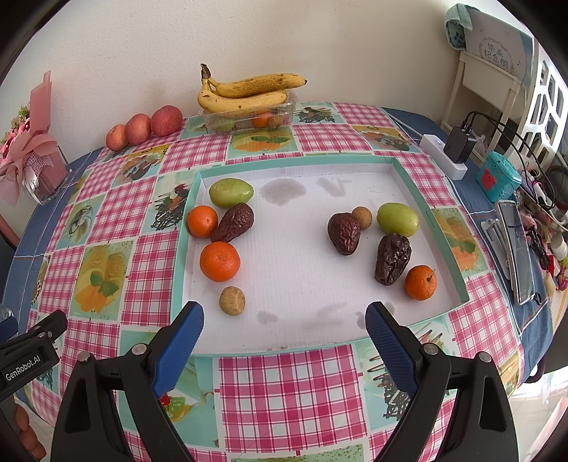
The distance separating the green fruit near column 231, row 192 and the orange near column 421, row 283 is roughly 22.1 cm.
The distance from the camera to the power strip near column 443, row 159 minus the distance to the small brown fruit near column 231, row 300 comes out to 12.7 cm.
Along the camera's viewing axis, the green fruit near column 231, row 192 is 23.6 cm out.
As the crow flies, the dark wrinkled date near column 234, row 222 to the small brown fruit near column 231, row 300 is 8.1 cm.
